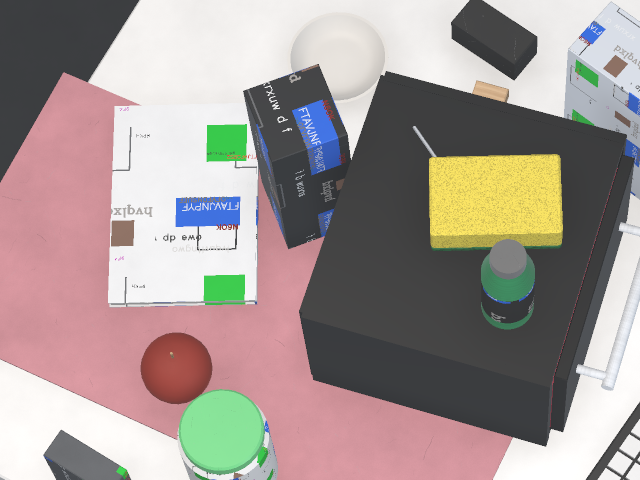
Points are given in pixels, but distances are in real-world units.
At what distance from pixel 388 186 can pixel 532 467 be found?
291mm

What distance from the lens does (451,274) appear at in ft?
7.228

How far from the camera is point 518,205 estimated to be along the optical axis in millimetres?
2183

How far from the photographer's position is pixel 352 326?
2.190 m

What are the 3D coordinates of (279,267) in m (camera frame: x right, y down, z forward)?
(-0.038, 0.026, 2.392)

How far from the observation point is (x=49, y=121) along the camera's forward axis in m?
2.463

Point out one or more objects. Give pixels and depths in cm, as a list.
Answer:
- book (183,206): 240.9 cm
- bottle (507,285): 210.0 cm

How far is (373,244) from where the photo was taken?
221.8cm

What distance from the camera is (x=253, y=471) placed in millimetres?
2216

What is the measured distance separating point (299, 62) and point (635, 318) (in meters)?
0.406

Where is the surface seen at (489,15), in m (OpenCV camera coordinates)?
(0.160, -0.212, 2.438)

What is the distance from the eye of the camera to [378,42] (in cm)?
246.1

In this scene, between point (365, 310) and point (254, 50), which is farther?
point (254, 50)

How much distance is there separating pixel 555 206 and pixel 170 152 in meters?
0.426

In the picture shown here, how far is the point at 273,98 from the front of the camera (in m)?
2.234

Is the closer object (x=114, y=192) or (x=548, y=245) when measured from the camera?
(x=548, y=245)

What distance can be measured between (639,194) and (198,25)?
459 millimetres
